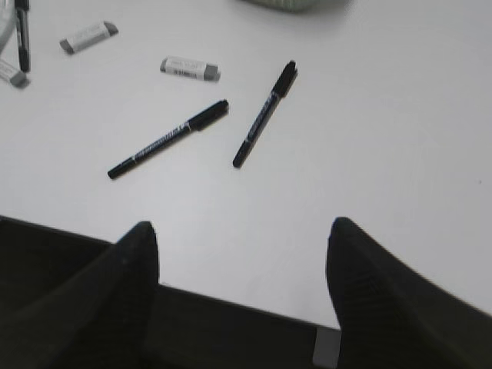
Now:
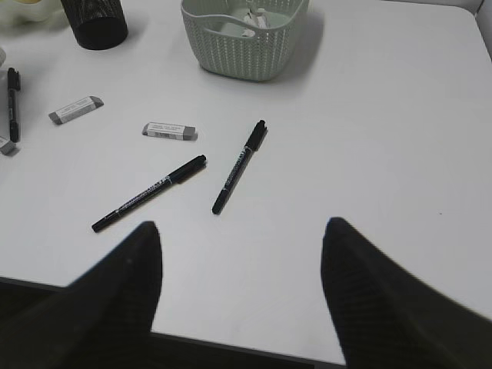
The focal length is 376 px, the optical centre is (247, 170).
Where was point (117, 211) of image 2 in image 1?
[133, 157]
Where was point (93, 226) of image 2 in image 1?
[109, 172]
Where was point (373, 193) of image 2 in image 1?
[410, 154]
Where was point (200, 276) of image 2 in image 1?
[217, 232]
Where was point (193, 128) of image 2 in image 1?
[215, 68]
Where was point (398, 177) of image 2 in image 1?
[440, 137]
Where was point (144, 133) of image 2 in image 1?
[162, 69]
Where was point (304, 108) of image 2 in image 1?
[341, 47]
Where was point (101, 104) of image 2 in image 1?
[116, 31]
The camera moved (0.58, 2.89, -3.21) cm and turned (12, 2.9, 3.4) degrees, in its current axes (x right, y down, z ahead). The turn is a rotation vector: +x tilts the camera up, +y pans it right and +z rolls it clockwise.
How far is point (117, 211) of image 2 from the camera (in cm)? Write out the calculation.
Match in image 1: (133, 157)
Lens distortion: small
Without the rotation = (133, 157) rotated by (-12, -2.9, -3.4) degrees = (111, 245)
Shift in y = 245 - 211 = 34 px
Pixels from centre = 245 - 170 = 75 px
Depth = (focal length * move down - pixels from centre * move ahead) / shift = (376 * 2.89 - 75 * (-3.21)) / 34 = (1086.64 - (-240.75)) / 34 = 1327.39 / 34 = 39.0 cm
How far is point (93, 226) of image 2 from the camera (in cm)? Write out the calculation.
Match in image 1: (109, 172)
Lens distortion: small
Without the rotation = (109, 172) rotated by (-12, -2.9, -3.4) degrees = (86, 262)
Shift in y = 262 - 226 = 36 px
Pixels from centre = 262 - 170 = 92 px
Depth = (focal length * move down - pixels from centre * move ahead) / shift = (376 * 2.89 - 92 * (-3.21)) / 36 = (1086.64 - (-295.32)) / 36 = 1381.96 / 36 = 38.4 cm
